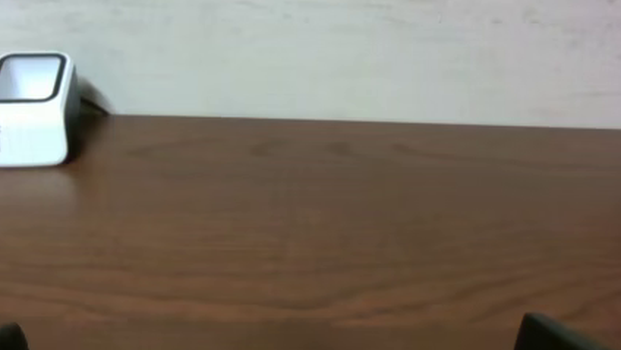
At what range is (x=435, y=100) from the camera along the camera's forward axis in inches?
24.51

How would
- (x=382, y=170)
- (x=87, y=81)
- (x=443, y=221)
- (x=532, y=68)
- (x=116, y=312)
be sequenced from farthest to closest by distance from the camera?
(x=532, y=68)
(x=87, y=81)
(x=382, y=170)
(x=443, y=221)
(x=116, y=312)

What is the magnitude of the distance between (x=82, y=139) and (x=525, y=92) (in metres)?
0.543

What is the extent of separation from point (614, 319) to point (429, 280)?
124 mm

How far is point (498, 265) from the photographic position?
38.7 cm

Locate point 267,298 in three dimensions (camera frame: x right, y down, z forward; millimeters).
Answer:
(-31, 87, 332)

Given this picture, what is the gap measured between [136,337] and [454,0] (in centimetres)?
49.1

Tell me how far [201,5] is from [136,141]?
17.2 centimetres

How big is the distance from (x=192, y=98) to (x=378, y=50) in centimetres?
23.5

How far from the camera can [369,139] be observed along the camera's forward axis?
0.579m

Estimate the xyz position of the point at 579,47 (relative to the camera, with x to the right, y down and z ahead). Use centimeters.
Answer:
(32.0, -15.2, 60.6)

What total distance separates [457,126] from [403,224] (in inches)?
10.09

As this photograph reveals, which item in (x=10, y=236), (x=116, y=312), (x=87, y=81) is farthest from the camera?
(x=87, y=81)

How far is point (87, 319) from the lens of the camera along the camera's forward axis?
0.299m

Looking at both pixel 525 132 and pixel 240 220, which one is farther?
pixel 525 132

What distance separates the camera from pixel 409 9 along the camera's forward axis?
564 millimetres

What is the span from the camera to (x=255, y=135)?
565mm

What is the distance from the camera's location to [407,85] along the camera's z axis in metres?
0.609

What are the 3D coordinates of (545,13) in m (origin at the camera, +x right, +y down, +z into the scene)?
(0.270, -0.186, 0.582)

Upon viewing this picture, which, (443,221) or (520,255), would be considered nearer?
(520,255)

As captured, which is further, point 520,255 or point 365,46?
point 365,46

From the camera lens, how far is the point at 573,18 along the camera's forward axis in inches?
23.17

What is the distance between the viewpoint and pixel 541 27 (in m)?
0.589
